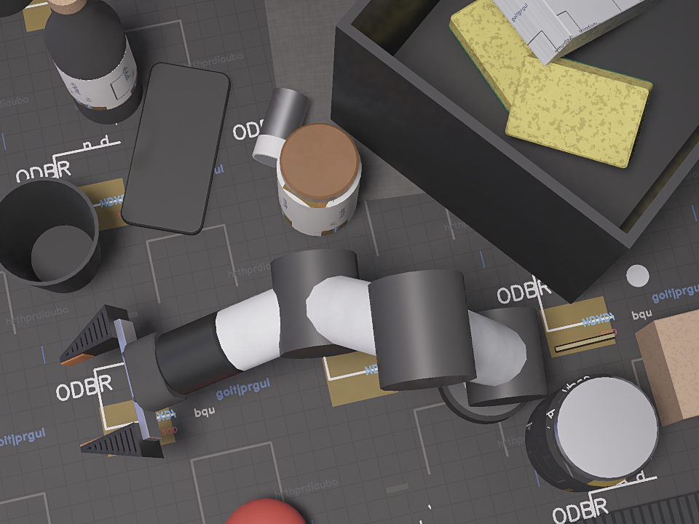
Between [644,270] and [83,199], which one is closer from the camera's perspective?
[83,199]

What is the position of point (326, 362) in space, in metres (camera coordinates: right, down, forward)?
(-0.019, 0.084, 1.174)

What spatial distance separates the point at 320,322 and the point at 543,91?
0.335 meters

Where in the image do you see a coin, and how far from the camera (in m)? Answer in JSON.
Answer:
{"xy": [637, 276], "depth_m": 1.195}

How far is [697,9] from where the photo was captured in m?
1.245

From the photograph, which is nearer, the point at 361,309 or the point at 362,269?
the point at 361,309

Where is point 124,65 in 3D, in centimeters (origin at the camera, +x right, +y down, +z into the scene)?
(-17.8, -15.6, 111.4)

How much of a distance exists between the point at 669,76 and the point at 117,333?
0.537 m

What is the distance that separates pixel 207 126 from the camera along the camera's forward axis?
3.950 feet

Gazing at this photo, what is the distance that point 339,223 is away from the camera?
1165 millimetres

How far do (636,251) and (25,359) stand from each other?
0.523m

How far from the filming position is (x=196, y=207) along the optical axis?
46.81 inches

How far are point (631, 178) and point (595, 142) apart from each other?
0.075 m

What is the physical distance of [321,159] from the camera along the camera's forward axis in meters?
1.081

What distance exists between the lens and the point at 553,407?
3.481 ft

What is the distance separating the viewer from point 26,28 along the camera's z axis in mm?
1226

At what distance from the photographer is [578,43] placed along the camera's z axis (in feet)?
3.765

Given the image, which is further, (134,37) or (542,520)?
(134,37)
